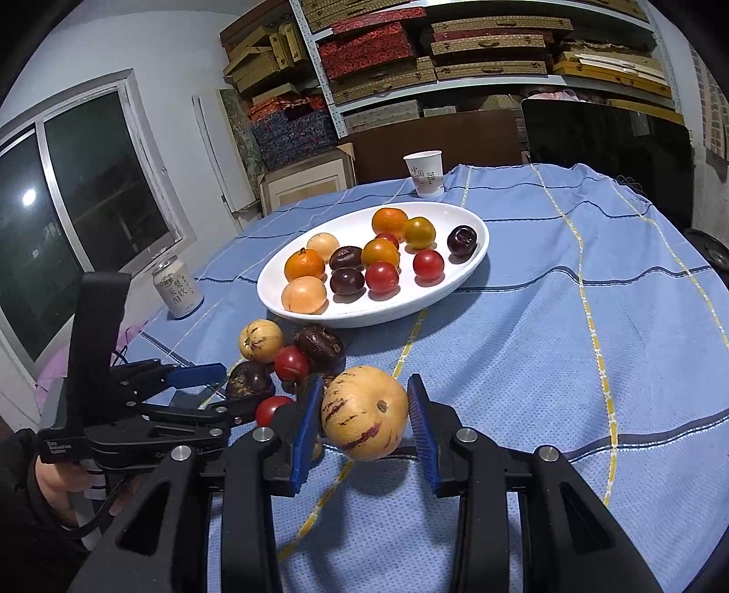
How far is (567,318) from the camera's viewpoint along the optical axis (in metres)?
0.180

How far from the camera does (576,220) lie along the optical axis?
0.858 feet

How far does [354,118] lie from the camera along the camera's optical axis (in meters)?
1.213

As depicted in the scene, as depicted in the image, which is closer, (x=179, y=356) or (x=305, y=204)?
(x=179, y=356)

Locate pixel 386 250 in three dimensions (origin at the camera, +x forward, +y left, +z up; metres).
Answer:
(0.269, -0.020, 0.059)

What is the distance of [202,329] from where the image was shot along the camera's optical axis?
1.093ft

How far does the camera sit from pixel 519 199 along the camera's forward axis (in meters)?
0.385

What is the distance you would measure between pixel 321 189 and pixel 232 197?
560 millimetres

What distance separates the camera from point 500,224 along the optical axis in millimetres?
333

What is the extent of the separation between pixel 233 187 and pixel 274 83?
29.52 inches

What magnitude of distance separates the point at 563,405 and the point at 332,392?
136mm

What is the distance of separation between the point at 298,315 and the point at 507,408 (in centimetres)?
16.3

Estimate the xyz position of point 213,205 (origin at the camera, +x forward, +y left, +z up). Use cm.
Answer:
(133.1, 86.4, 59.6)

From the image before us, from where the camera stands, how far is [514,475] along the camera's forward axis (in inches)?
2.42

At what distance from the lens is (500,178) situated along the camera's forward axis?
1.606 feet

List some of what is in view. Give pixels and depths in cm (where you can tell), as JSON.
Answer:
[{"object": "sliding window", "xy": [82, 201]}, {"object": "blue checked cloth", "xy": [570, 292], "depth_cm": 19.5}, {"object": "yellow striped fruit", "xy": [365, 418], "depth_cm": 10.4}, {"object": "white plate", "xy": [474, 256]}]

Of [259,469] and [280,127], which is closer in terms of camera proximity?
[259,469]

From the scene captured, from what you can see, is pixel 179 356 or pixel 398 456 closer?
pixel 398 456
